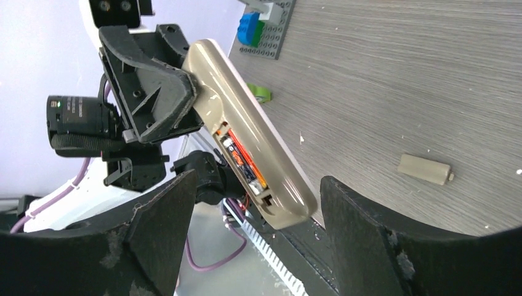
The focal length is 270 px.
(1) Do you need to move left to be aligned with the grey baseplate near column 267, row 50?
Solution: No
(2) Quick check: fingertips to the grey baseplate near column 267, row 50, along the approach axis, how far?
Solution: The grey baseplate near column 267, row 50 is 41.3 centimeters ahead.
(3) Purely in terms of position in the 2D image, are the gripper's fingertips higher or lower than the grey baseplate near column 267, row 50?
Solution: In the 2D image, the gripper's fingertips appear lower than the grey baseplate near column 267, row 50.
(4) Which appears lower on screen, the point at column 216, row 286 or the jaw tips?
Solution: The point at column 216, row 286 is lower in the camera image.
